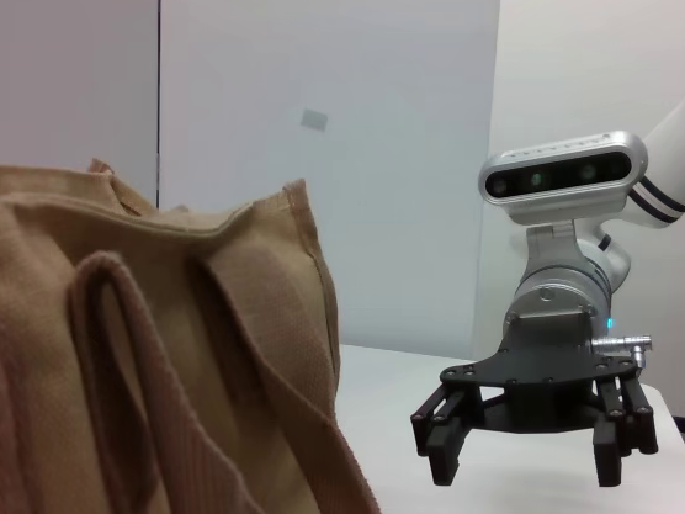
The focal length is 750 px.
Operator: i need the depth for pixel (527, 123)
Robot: Around 2.007 m
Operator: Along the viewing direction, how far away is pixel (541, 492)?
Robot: Around 0.556 m
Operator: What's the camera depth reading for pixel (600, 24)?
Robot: Around 1.934 m
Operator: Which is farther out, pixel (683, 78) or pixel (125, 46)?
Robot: Pixel (683, 78)
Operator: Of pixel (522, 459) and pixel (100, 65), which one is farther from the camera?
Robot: Pixel (100, 65)
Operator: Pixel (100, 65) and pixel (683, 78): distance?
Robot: Around 1.578 m
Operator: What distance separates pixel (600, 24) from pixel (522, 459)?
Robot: Around 1.605 m
